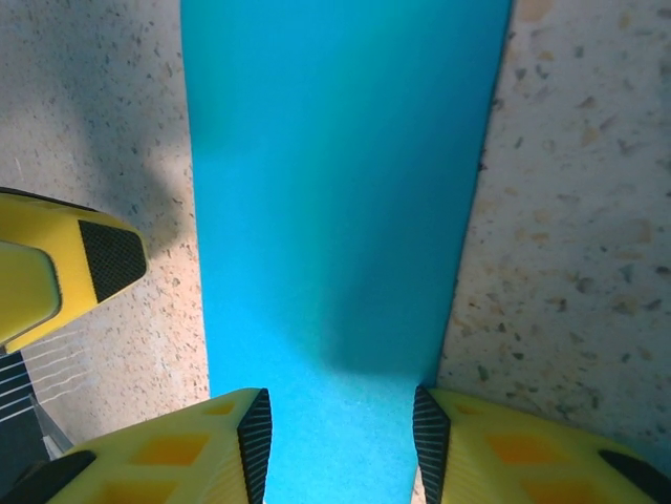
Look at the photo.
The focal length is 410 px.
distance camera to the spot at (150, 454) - 7 centimetres
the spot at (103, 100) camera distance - 17 centimetres
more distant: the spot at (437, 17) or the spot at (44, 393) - the spot at (44, 393)
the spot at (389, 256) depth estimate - 9 centimetres
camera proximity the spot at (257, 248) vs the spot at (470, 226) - the spot at (470, 226)
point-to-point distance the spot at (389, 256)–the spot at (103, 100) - 15 centimetres
